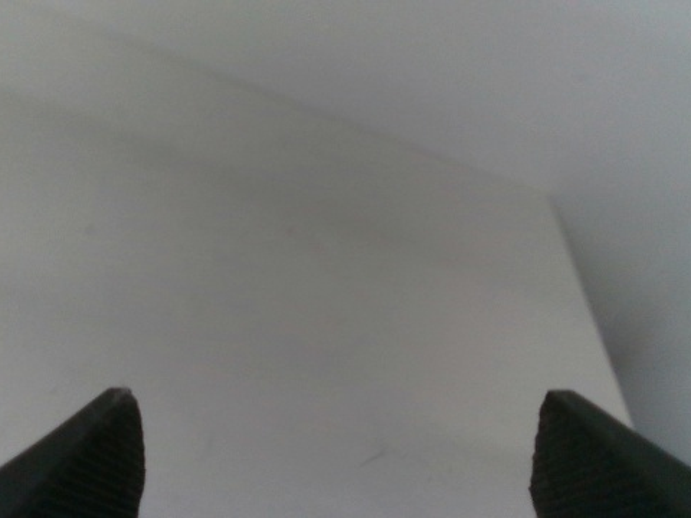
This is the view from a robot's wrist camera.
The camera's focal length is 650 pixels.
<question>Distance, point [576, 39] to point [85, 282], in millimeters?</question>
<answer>That's roughly 455 mm.</answer>
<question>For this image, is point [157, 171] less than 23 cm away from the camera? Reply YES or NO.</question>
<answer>NO</answer>
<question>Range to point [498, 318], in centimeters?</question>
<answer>That's 46 cm.</answer>
